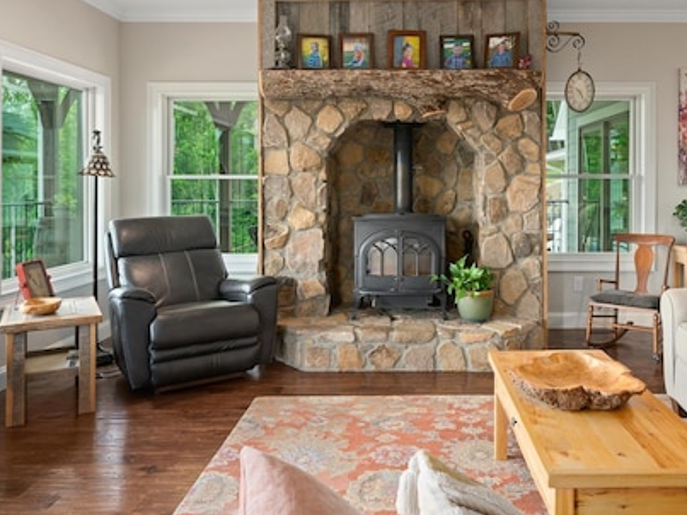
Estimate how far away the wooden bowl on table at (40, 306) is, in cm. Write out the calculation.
Edges: (18, 308), (60, 305)
Physical size: about 22.7 cm
Size in pixels = sqrt((60 - 18)^2 + (308 - 305)^2) = 42 px
Focal length: about 600 px
Distance = focal length * physical size / size in pixels = 600 * 22.7 / 42 = 324.3 cm
